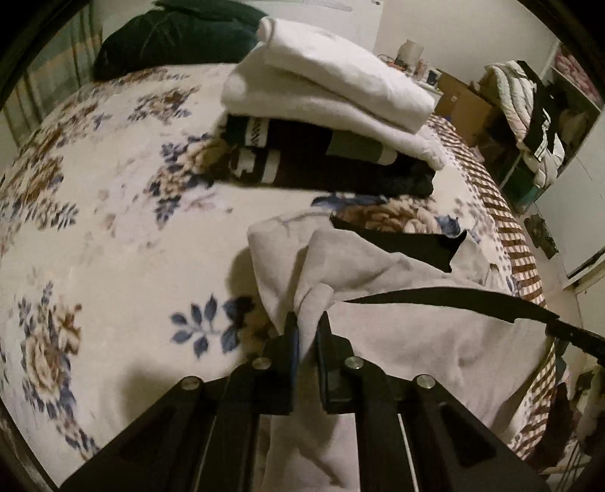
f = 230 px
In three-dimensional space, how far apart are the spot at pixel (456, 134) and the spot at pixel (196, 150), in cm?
Around 72.2 cm

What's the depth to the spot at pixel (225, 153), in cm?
Around 32.3 cm

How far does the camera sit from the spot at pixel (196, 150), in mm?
Around 317 mm

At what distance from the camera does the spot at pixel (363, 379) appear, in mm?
Around 61 mm

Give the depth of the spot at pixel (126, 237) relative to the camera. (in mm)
Around 229 mm

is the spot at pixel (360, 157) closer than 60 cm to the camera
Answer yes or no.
Yes

